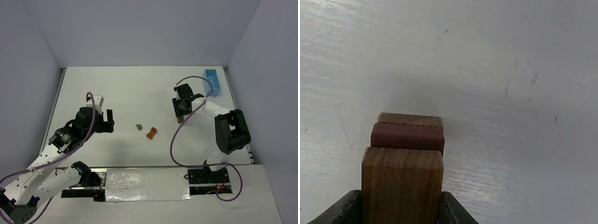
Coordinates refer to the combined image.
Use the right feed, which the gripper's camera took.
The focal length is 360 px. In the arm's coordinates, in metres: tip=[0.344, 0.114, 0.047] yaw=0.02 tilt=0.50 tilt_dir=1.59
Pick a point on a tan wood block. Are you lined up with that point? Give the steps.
Tan wood block: at (399, 212)
Spot straight below the gripper: (399, 200)
Gap right in the image ≈ 0.000 m
Gap up in the image ≈ -0.001 m
Image right, in the arm's axes = (cos(yaw), sin(yaw)) = (cos(0.02), sin(0.02)) = (1.000, 0.020)
Image up, in the arm's axes = (-sin(yaw), cos(yaw)) = (-0.020, 1.000)
Move = gap right · image right + gap up · image up = 0.000 · (1.000, 0.020) + (-0.001) · (-0.020, 1.000) = (0.000, -0.001) m
Goal = tip + move = (0.344, 0.114) + (0.000, -0.001) = (0.344, 0.113) m
Length of the move = √(0.000² + (-0.001)²) = 0.001 m
Lined up (within 0.02 m)? 0.001 < 0.02, so yes
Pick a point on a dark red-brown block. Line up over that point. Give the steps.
Dark red-brown block: at (407, 136)
Spot straight below the gripper: (399, 200)
Gap right in the image ≈ 0.002 m
Gap up in the image ≈ 0.025 m
Image right, in the arm's axes = (cos(yaw), sin(yaw)) = (cos(0.02), sin(0.02)) = (1.000, 0.020)
Image up, in the arm's axes = (-sin(yaw), cos(yaw)) = (-0.020, 1.000)
Move = gap right · image right + gap up · image up = 0.002 · (1.000, 0.020) + 0.025 · (-0.020, 1.000) = (0.002, 0.025) m
Goal = tip + move = (0.344, 0.114) + (0.002, 0.025) = (0.346, 0.139) m
Length of the move = √(0.002² + 0.025²) = 0.025 m
Already lined up (within 0.02 m)? 0.025 ≥ 0.02, so no
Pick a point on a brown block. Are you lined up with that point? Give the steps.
Brown block: at (409, 118)
Spot straight below the gripper: (399, 200)
Gap right in the image ≈ 0.004 m
Gap up in the image ≈ 0.028 m
Image right, in the arm's axes = (cos(yaw), sin(yaw)) = (cos(0.02), sin(0.02)) = (1.000, 0.020)
Image up, in the arm's axes = (-sin(yaw), cos(yaw)) = (-0.020, 1.000)
Move = gap right · image right + gap up · image up = 0.004 · (1.000, 0.020) + 0.028 · (-0.020, 1.000) = (0.003, 0.028) m
Goal = tip + move = (0.344, 0.114) + (0.003, 0.028) = (0.347, 0.142) m
Length of the move = √(0.003² + 0.028²) = 0.028 m
Lined up (within 0.02 m)? 0.028 ≥ 0.02, so no
